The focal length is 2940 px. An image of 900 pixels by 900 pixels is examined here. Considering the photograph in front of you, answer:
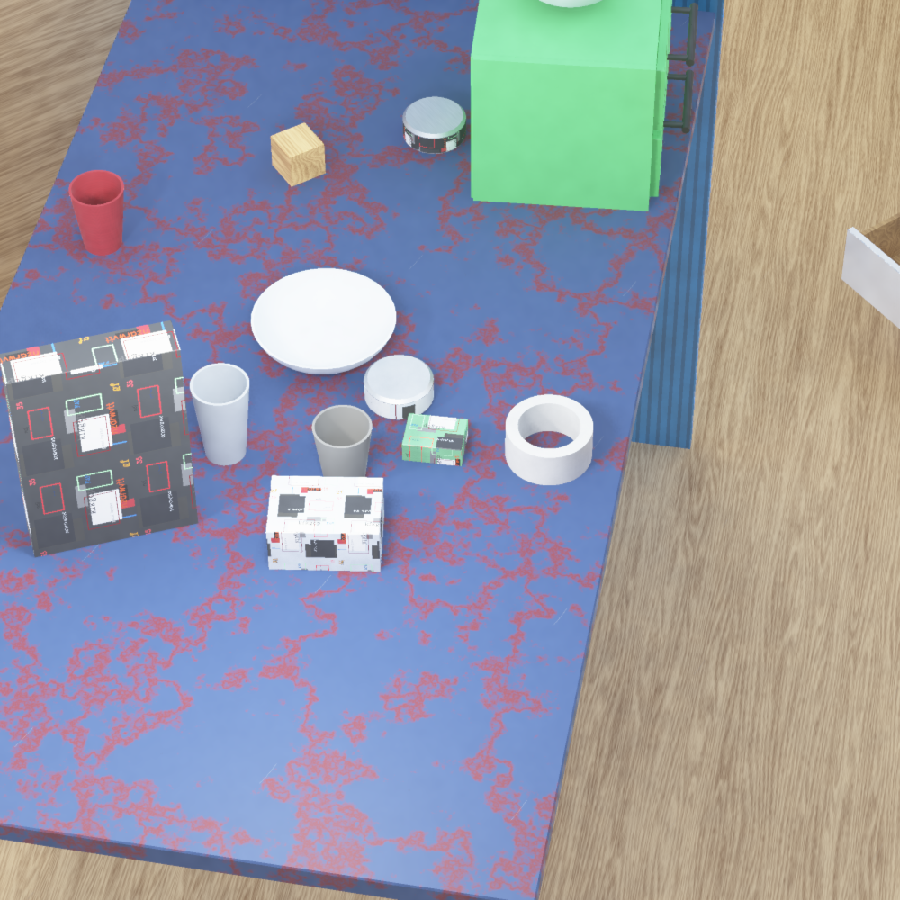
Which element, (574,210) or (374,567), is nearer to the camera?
(374,567)

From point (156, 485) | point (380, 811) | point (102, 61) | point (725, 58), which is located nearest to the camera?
point (380, 811)

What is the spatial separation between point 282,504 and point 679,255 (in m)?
1.255

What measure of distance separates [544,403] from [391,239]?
0.398 meters

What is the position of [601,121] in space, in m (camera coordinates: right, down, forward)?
(0.193, -0.418, 3.749)

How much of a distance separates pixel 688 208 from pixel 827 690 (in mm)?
756

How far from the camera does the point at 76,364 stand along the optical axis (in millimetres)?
3252

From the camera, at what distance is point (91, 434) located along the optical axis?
10.902 ft

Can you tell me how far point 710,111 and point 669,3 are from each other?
49.0 cm

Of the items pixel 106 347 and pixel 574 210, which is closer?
pixel 106 347

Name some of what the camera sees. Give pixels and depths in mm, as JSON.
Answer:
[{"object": "box", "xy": [325, 523], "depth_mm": 3387}, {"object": "can", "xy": [399, 387], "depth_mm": 3581}]

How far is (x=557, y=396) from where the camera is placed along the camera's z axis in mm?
3550

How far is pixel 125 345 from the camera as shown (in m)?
3.273

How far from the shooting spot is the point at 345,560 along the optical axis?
11.186 ft

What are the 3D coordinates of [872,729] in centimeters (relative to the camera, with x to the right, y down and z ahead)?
(63.0, 41.6, 438.1)

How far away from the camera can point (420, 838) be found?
3160 millimetres

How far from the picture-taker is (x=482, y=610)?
3.380 m

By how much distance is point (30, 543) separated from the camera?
3458 mm
